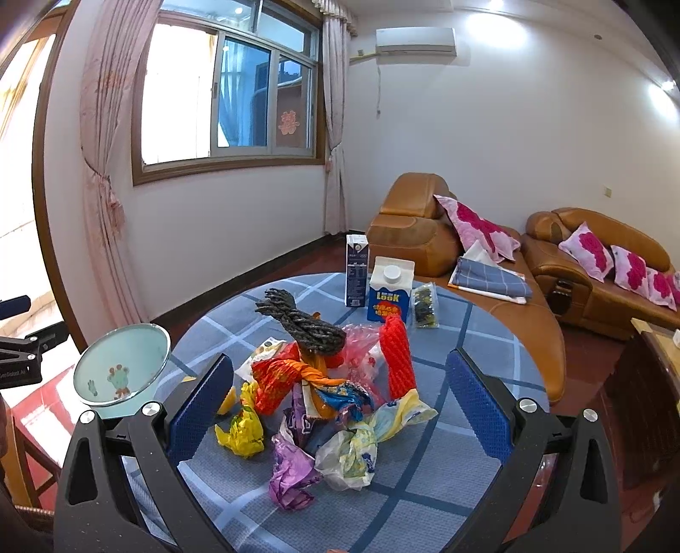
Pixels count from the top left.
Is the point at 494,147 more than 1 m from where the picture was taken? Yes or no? Yes.
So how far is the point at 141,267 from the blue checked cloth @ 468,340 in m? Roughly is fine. 1.47 m.
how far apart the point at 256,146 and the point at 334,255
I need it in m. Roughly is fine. 1.29 m.
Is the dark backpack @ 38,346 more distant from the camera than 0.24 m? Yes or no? No dark backpack in view, so I can't say.
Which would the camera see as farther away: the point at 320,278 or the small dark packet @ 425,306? The point at 320,278.
